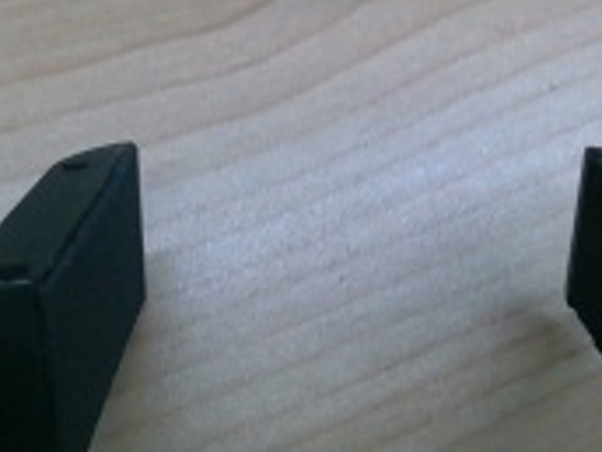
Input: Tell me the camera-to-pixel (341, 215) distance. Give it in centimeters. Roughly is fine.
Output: 12 centimetres
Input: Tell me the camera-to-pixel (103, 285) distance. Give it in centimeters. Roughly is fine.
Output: 8 centimetres
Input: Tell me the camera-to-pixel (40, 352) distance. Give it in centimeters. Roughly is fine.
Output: 6 centimetres
